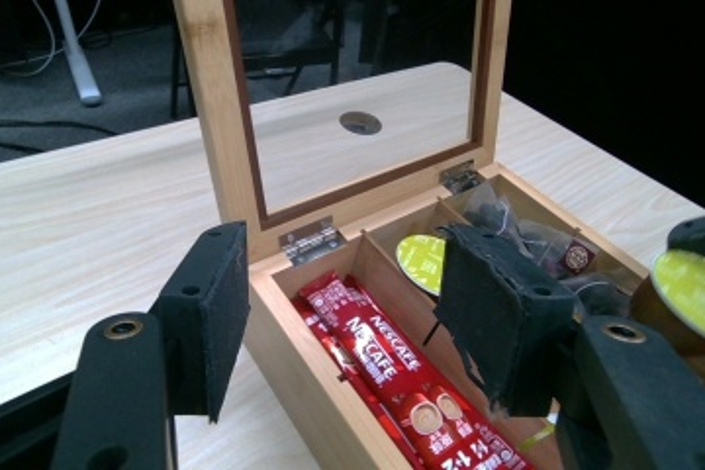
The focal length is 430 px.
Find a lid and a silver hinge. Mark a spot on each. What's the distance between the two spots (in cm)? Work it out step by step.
Lid: at (328, 151), depth ≈ 25.2 cm
Silver hinge: at (316, 239), depth ≈ 25.5 cm
Offset across the image ≈ 5.3 cm
Depth offset = 25.5 - 25.2 = 0.3 cm
Straight-line distance = sqrt(offset across the image^2 + depth offset^2) = sqrt(5.3^2 + 0.3^2) = 5.3 cm
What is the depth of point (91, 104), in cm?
155.9
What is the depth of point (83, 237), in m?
0.329
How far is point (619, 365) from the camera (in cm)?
5.9
